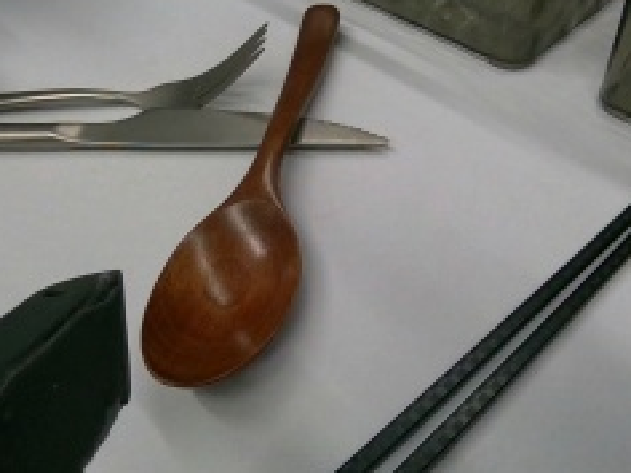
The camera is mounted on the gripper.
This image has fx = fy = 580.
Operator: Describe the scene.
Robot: A wooden spoon lies on a white surface, with its handle across a metal knife and a metal fork beside the knife. Two dark chopsticks are at the lower right, and parts of greyish-green objects show at the top right. A dark gripper finger shows at the lower left.
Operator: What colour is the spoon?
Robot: Reddish brown
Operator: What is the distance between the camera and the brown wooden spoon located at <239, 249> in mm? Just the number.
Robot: 168
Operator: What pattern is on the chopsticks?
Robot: The chopsticks have a small checkered pattern.
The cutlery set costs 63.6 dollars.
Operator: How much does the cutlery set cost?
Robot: The cutlery set costs 63.6 dollars.
